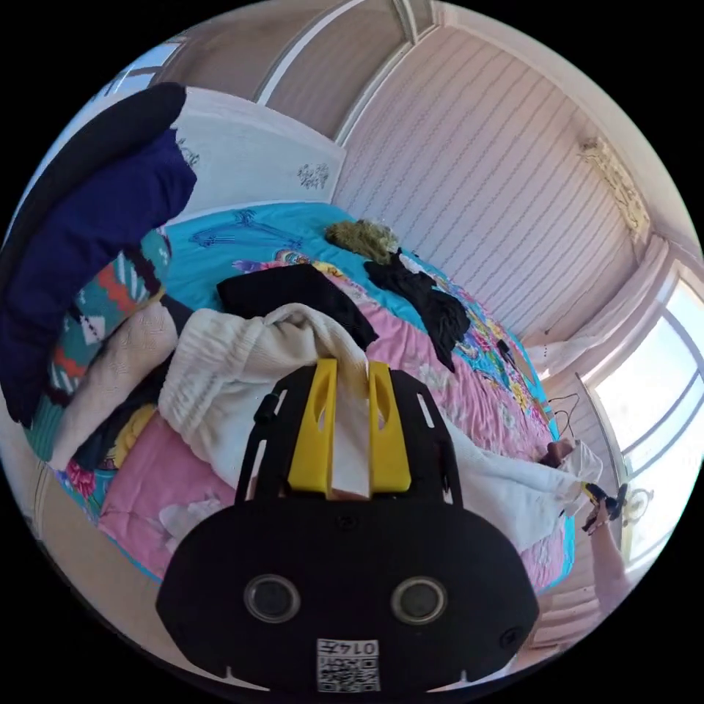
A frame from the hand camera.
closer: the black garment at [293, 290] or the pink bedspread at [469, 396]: the black garment
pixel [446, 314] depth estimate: 1.11 m
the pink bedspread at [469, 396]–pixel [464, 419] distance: 0.13 m
